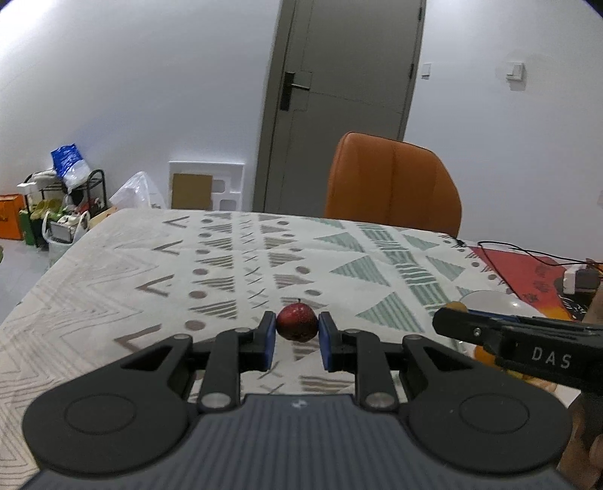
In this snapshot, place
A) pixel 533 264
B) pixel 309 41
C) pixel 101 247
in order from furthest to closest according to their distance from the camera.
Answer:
pixel 309 41 > pixel 533 264 > pixel 101 247

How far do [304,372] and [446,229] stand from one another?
0.75 m

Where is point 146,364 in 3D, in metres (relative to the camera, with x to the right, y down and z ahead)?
(-0.049, 0.036, 0.076)

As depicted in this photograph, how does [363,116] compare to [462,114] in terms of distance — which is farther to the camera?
[363,116]

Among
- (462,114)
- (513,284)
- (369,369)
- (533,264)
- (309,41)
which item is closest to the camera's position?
(369,369)

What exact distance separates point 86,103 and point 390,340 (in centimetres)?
194.9

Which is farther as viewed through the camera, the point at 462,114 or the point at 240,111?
the point at 240,111

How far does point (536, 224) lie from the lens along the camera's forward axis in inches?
28.31

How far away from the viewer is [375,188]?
2.475ft

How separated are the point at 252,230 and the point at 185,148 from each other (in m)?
1.33

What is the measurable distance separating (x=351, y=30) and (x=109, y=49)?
4.772 ft

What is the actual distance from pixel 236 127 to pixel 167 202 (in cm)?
60.4

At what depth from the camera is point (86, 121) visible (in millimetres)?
1226

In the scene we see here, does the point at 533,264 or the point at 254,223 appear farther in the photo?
the point at 533,264

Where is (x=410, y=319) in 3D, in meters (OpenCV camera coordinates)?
(0.127, 0.077, 0.297)

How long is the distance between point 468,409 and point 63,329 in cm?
30.3

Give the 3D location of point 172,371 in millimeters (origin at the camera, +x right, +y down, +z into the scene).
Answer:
(-36, 34, 68)

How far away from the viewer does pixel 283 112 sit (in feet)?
4.80

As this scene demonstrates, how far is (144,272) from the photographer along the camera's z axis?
0.964 feet

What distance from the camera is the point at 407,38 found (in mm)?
1286

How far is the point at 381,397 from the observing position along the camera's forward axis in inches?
2.40

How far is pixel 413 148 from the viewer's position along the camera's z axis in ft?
2.61

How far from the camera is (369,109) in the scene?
4.962ft
